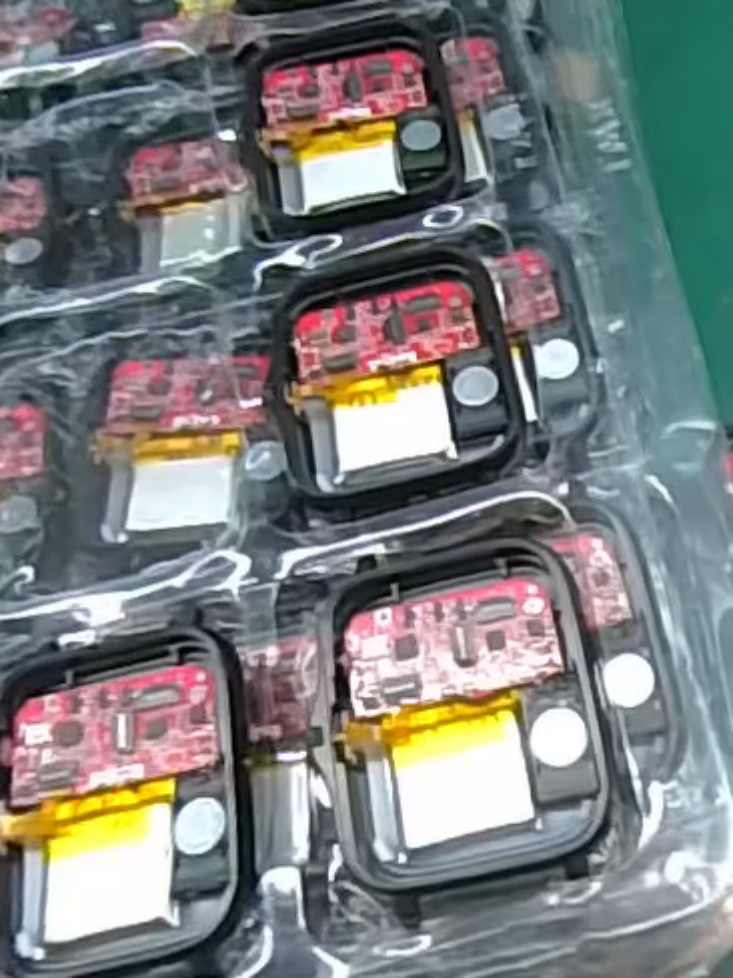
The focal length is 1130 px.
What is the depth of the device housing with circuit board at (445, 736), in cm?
15.6
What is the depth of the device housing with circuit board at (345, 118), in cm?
21.2
